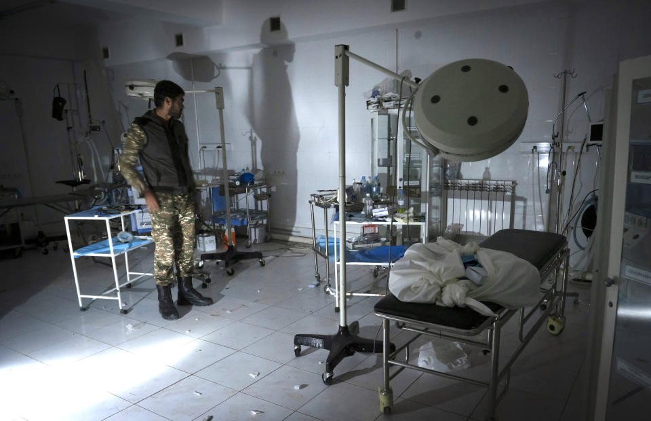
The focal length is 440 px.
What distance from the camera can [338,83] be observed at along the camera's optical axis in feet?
8.11

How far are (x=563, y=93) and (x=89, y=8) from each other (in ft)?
20.5

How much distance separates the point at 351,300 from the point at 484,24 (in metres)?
3.08

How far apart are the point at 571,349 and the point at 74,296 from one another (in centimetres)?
428

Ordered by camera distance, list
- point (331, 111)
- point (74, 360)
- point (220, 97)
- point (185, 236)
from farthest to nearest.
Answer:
point (331, 111) > point (220, 97) > point (185, 236) > point (74, 360)

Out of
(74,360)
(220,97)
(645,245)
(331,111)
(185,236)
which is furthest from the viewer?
(331,111)

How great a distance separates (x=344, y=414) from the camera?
2.31 m

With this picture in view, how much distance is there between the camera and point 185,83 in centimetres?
668

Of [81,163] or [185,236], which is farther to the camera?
[81,163]

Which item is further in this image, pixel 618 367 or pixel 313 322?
pixel 313 322

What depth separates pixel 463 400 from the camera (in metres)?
2.40

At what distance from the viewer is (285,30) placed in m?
5.43

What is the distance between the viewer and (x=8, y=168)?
21.6 feet

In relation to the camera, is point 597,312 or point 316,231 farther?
point 316,231

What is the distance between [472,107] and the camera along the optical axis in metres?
1.65

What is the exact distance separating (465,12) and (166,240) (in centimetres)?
354

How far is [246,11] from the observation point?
564 cm

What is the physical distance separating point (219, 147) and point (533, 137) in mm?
4258

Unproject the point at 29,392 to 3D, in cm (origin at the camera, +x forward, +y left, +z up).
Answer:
(262, 178, -109)

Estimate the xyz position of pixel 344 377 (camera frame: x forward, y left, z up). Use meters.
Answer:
(2.67, -0.11, -1.02)

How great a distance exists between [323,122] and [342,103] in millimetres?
3266

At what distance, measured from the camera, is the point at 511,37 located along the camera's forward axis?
4.34 meters

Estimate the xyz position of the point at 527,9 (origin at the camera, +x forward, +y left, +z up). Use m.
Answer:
(4.21, -1.96, 1.94)
